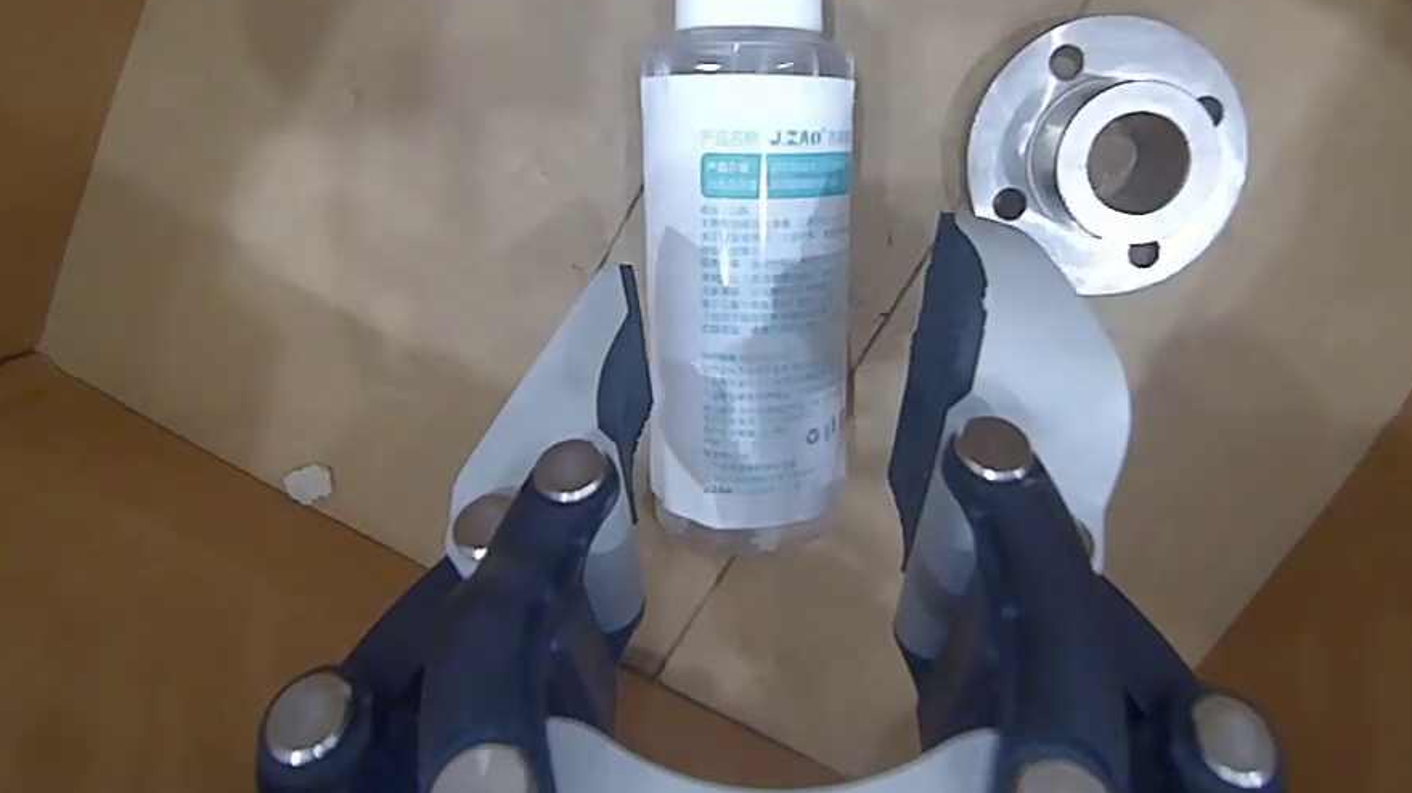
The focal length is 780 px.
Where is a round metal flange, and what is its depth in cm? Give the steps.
Location: (1136, 169)
Edges: (1006, 66), (1222, 231)
Apparent size = sqrt((1222 - 1006)^2 + (231 - 66)^2) = 272 px
Real size ≈ 5.6 cm
Depth = focal length * real size / apparent size = 780 * 5.6 / 272 = 16.1 cm
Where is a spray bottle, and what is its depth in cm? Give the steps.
Location: (744, 98)
Edges: (644, 153), (852, 153)
Apparent size = 852 - 644 = 208 px
Real size ≈ 3.6 cm
Depth = focal length * real size / apparent size = 780 * 3.6 / 208 = 13.5 cm
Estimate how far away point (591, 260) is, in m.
0.170
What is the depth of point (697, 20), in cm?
13.2
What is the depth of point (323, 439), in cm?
18.0
